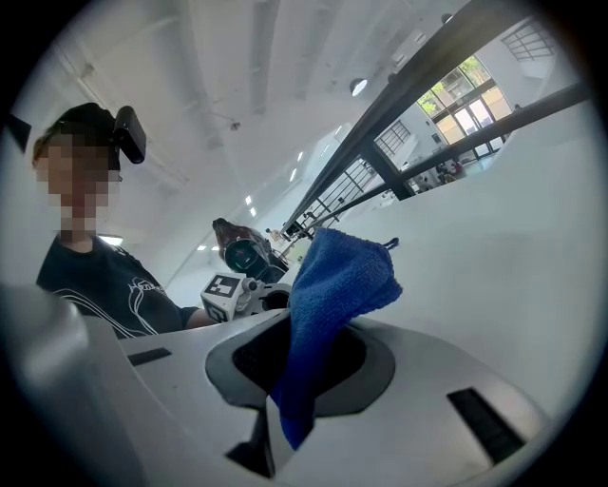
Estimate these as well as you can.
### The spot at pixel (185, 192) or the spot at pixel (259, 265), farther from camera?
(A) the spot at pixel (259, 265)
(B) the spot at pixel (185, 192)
(B)

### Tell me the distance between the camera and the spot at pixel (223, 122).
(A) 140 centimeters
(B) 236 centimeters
(B)

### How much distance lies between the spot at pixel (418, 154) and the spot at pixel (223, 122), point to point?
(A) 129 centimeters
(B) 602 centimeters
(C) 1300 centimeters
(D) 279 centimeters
(B)

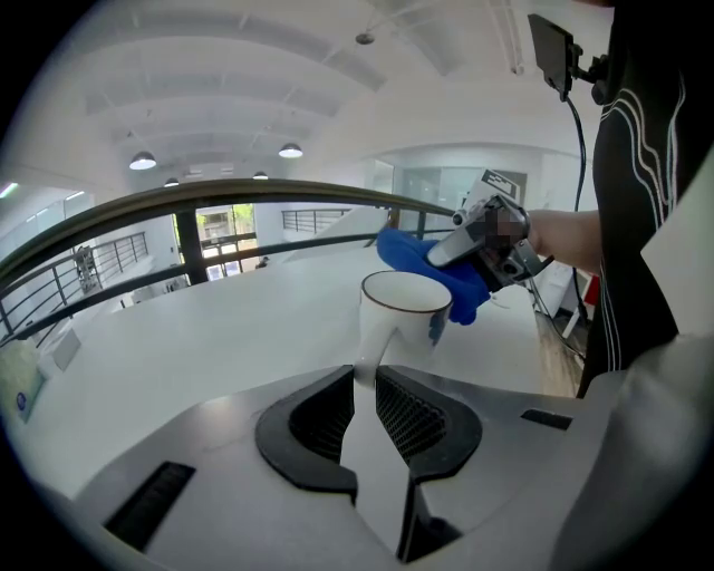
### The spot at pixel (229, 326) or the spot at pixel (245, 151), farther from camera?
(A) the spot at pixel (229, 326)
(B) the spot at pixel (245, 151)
(B)

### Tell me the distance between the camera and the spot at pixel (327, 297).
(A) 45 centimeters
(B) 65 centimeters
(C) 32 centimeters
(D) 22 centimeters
(C)

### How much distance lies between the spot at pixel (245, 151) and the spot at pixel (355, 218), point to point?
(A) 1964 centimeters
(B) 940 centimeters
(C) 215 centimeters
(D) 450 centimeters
(D)

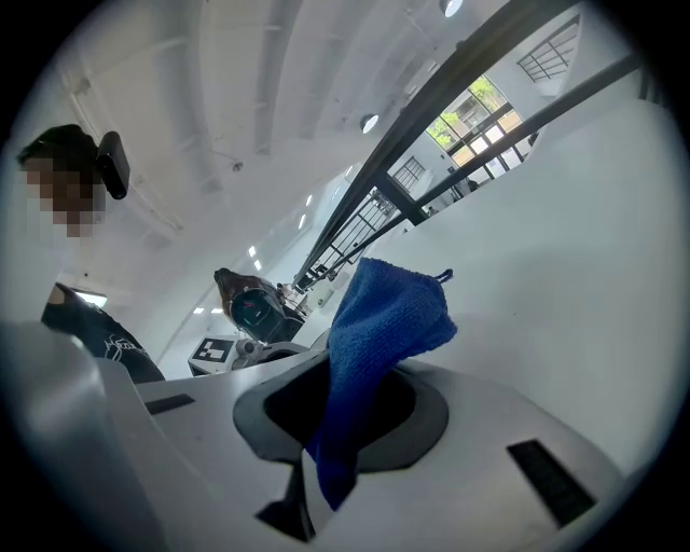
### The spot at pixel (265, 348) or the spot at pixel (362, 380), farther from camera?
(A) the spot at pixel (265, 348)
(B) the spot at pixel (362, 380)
(A)

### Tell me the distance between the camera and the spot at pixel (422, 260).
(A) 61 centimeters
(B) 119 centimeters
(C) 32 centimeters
(C)

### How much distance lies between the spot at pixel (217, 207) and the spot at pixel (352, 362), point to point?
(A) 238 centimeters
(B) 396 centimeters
(B)

